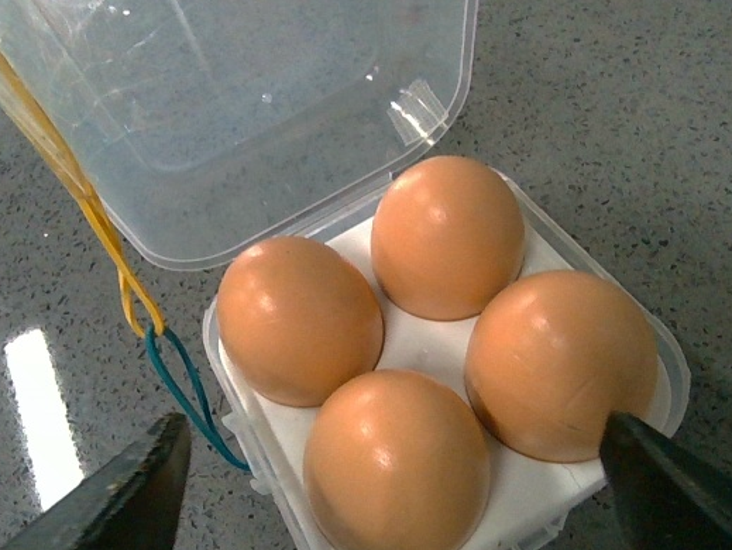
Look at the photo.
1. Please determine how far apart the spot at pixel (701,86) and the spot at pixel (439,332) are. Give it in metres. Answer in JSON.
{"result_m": 0.162}
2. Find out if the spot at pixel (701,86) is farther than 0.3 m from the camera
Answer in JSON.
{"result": false}
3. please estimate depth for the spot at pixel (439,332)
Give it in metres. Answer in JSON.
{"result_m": 0.149}
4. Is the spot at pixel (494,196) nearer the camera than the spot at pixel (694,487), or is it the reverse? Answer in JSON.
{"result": "spot at pixel (694,487)"}
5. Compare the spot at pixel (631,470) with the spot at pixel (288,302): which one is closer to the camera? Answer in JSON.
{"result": "spot at pixel (631,470)"}
